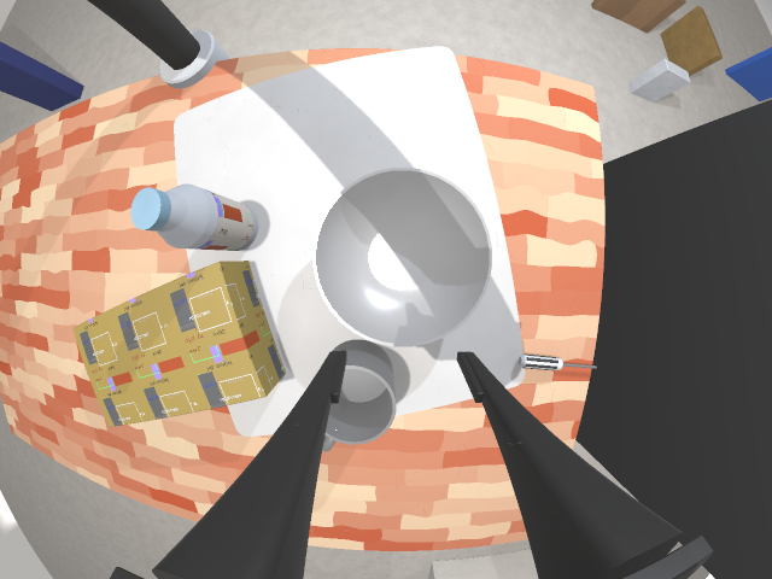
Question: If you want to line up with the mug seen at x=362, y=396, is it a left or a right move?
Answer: Left, no doubt.

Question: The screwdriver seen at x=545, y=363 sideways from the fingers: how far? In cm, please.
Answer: Approximately 18.2 centimetres to the right.

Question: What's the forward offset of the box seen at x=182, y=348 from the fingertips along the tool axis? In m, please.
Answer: About 0.140 metres along the axis.

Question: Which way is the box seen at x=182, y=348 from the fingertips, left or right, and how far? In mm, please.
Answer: Roughly 207 millimetres to the left for the box seen at x=182, y=348.

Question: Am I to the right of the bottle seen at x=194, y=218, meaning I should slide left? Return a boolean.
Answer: True

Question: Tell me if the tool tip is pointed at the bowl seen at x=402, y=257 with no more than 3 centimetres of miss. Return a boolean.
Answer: True

